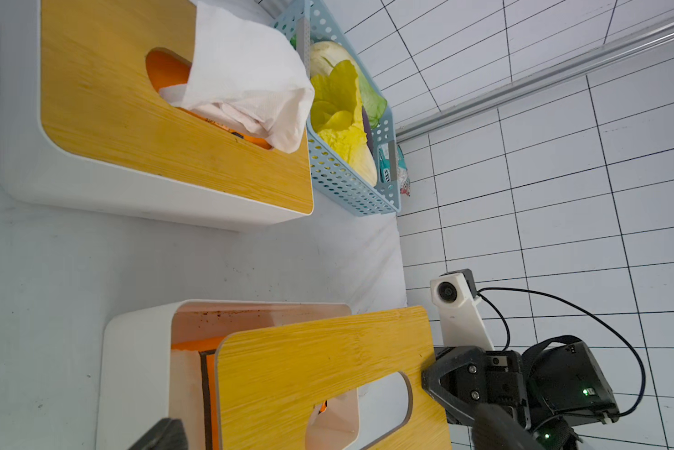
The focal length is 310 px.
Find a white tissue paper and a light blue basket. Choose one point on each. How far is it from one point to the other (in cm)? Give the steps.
White tissue paper: pixel (249, 88), depth ~ 18.5 cm
Light blue basket: pixel (362, 198), depth ~ 51.4 cm
Offset in the image plane ~ 12.2 cm
Depth offset = 51.4 - 18.5 = 32.9 cm
Distance = sqrt(offset in the image plane**2 + depth offset**2) = sqrt(12.2**2 + 32.9**2) = 35.1 cm
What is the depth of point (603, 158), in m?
0.63
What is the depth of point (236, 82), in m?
0.18
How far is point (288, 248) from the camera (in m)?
0.42
